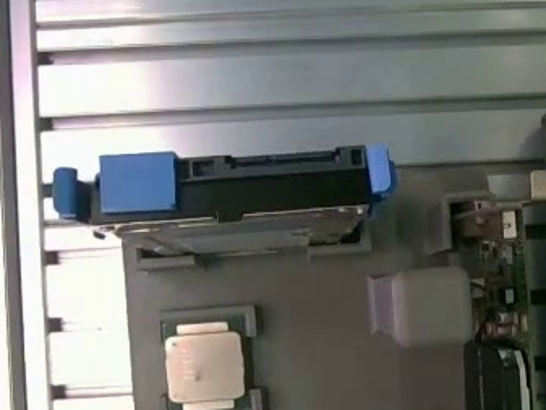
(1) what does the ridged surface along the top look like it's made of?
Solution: It looks like bare metal, probably aluminum.
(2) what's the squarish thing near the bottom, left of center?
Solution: It looks like a processor chip sitting in a dark holder.
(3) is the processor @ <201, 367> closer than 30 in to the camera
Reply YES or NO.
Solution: YES
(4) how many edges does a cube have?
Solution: A cube has 12 edges.
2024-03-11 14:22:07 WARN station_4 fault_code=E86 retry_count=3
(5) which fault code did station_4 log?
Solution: Station_4 logged fault code E86.
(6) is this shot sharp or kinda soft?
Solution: It's a bit soft and grainy, with fine details blurred.
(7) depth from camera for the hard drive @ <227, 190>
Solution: about 9.1 in
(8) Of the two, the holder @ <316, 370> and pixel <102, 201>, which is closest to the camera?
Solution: pixel <102, 201>
